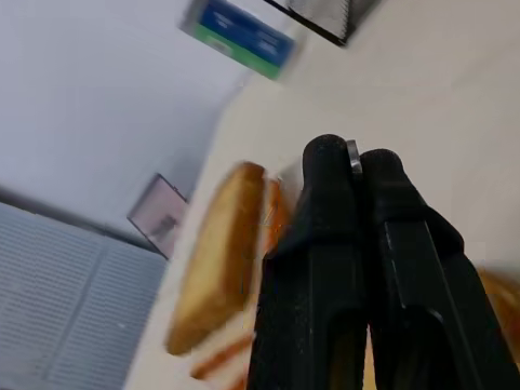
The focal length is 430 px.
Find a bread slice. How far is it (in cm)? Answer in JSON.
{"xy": [217, 281], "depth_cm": 27.8}
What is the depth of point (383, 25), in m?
0.348
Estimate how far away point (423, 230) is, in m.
0.068
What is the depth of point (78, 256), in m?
1.422
